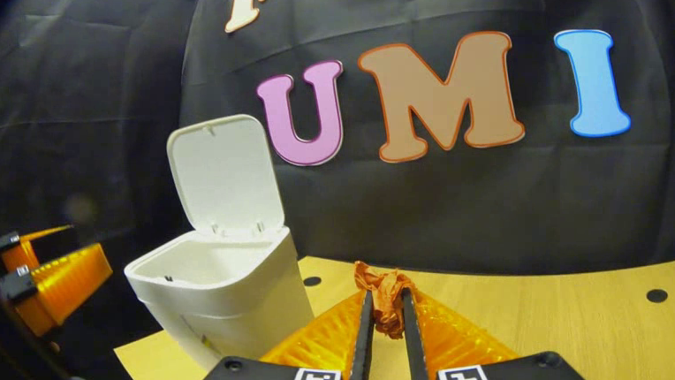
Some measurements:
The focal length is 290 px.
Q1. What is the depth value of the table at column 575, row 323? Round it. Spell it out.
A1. thirty centimetres

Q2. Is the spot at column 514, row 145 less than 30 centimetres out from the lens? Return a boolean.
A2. false

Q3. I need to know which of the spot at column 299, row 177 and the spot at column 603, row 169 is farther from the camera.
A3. the spot at column 299, row 177

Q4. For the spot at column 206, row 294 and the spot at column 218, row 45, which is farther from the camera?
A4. the spot at column 218, row 45

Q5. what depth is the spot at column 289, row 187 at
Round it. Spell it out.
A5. eighty-four centimetres

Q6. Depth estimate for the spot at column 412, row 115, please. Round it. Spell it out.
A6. sixty centimetres

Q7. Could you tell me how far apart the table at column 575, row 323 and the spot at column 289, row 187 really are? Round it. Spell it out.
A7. seventy-eight centimetres

